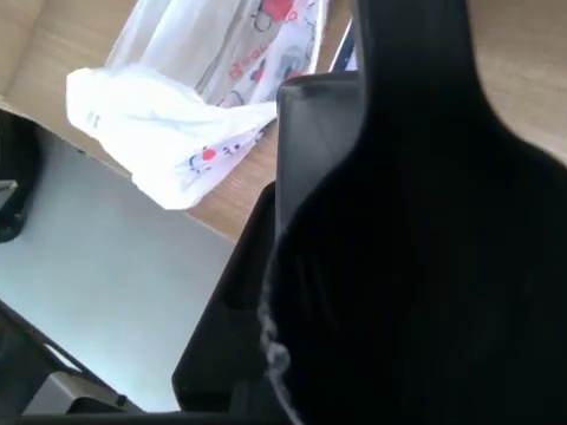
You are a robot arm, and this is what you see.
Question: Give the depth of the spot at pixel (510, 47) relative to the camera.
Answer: ~0.32 meters.

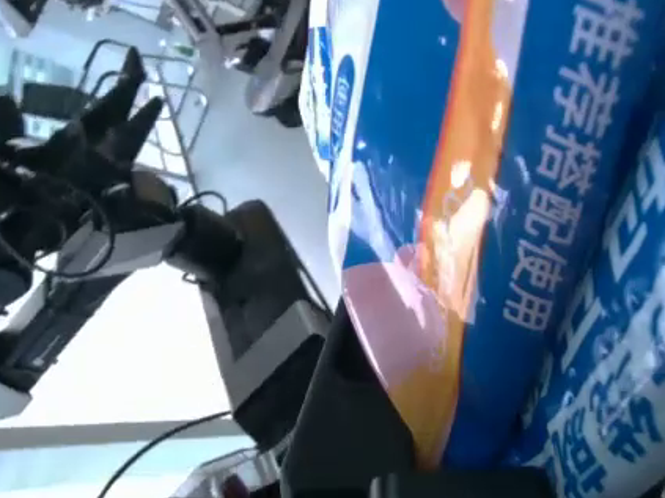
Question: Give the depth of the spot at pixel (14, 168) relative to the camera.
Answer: ~0.52 meters.

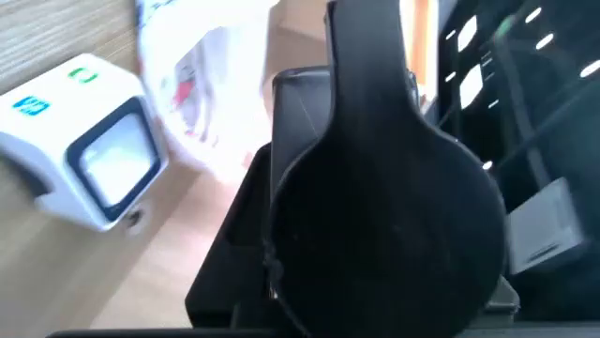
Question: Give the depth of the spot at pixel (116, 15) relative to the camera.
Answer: ~0.26 meters.

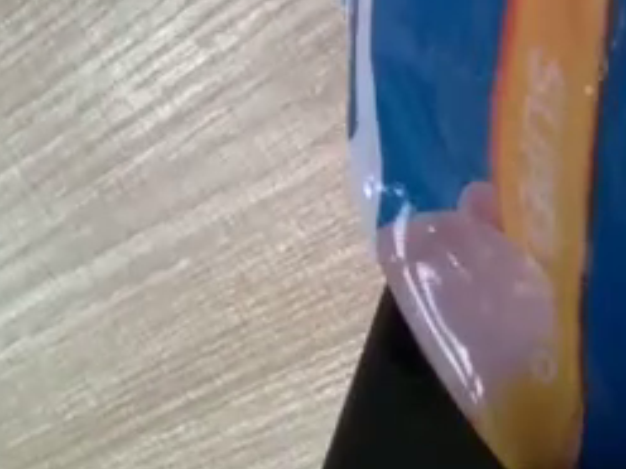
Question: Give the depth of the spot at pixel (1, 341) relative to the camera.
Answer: ~0.22 meters.

